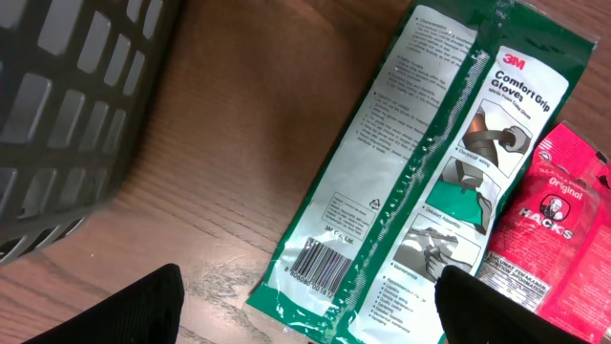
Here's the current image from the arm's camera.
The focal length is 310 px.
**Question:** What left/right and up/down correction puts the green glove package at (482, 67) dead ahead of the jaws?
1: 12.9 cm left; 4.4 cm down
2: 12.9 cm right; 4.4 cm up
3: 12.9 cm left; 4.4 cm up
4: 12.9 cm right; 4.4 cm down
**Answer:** 2

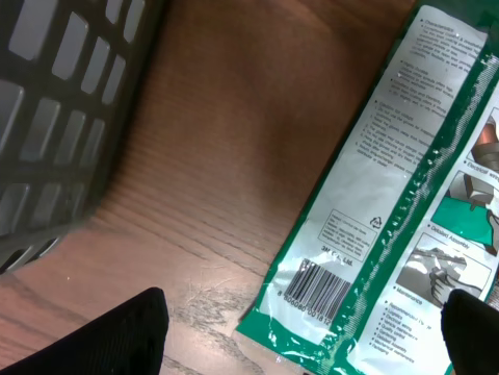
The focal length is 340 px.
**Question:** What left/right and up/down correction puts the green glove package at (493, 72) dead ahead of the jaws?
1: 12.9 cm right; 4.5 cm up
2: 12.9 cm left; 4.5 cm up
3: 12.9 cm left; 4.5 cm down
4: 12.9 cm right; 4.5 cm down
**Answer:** 1

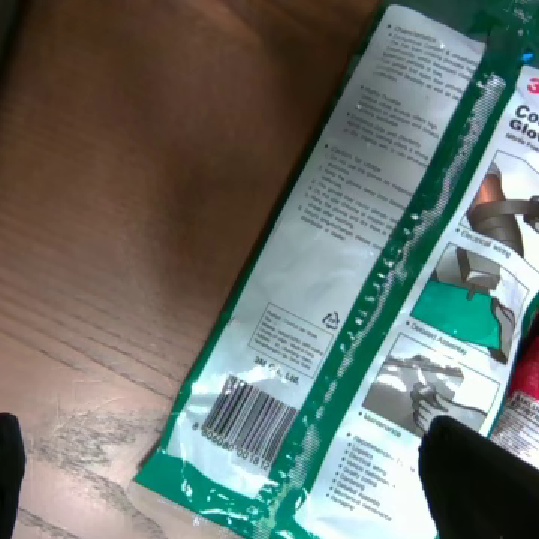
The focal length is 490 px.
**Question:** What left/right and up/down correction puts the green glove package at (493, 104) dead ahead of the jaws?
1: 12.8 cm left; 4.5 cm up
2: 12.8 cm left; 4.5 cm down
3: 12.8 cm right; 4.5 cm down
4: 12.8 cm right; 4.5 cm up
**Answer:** 4

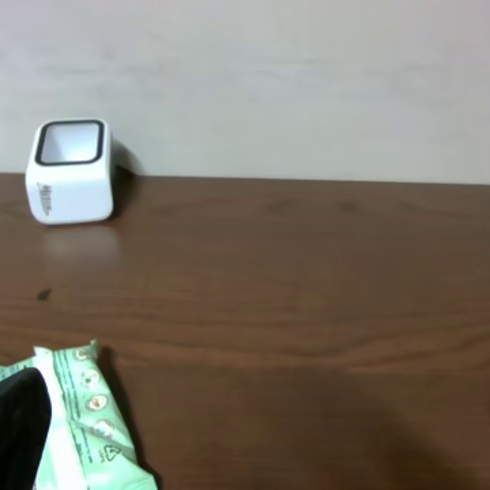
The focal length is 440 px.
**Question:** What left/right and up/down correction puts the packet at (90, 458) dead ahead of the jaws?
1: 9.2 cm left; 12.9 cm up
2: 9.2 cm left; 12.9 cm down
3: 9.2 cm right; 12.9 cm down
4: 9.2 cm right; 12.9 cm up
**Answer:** 2

